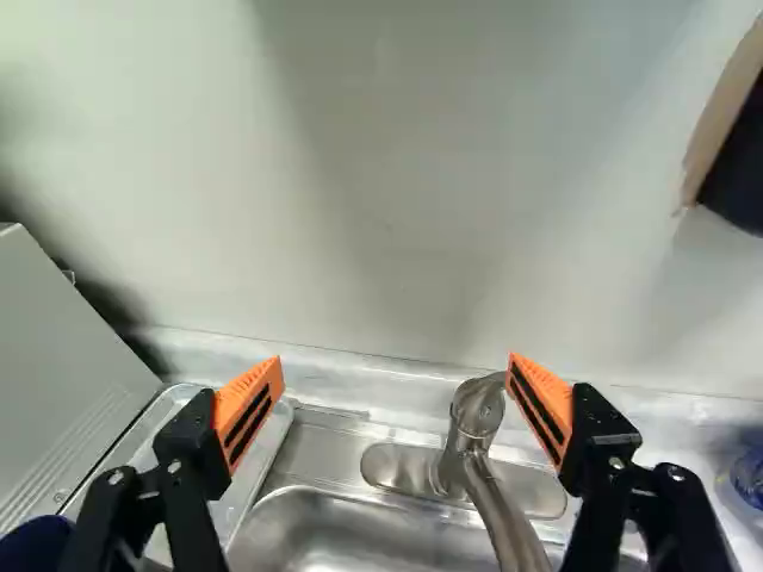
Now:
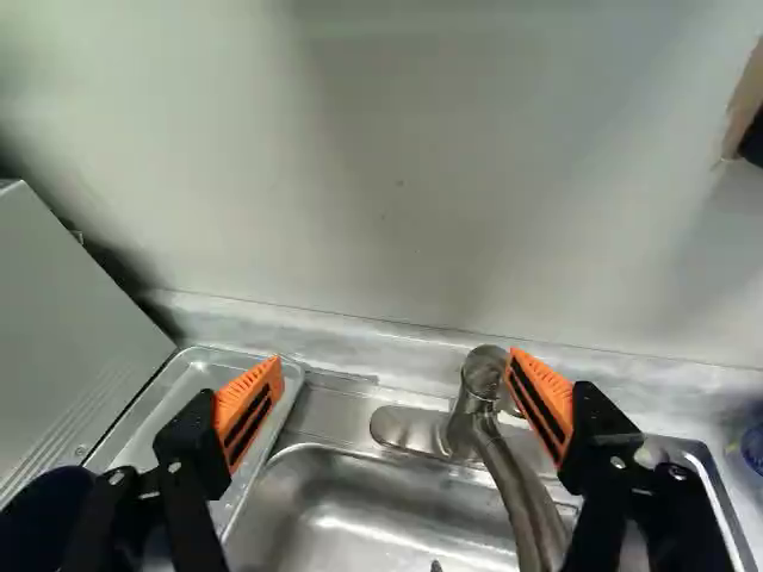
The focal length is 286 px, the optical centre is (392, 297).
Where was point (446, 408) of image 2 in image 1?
[438, 444]
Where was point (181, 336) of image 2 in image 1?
[169, 374]
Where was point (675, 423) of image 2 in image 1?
[664, 453]
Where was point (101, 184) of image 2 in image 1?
[98, 225]
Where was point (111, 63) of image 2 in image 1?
[116, 118]
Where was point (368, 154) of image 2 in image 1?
[358, 202]
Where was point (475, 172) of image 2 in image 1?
[456, 218]
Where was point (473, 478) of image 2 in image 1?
[466, 519]
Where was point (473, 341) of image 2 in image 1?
[463, 375]
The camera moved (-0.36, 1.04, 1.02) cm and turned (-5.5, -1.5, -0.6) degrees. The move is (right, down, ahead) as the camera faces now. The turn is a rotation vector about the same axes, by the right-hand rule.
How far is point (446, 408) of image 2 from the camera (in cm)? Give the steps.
Match in image 1: (438, 444)
Lens distortion: small
Corrected for the turn = (438, 444) rotated by (5.5, 1.5, 0.6) degrees = (442, 412)
Disparity in x = 442 − 446 = -4 px, too small to triangulate
Estimated depth ≈ 41.3 cm
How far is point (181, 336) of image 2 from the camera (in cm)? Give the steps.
Match in image 1: (169, 374)
Lens distortion: small
Corrected for the turn = (169, 374) rotated by (5.5, 1.5, 0.6) degrees = (184, 342)
Disparity in y = 342 − 336 = 6 px, too small to triangulate
Estimated depth ≈ 51.4 cm
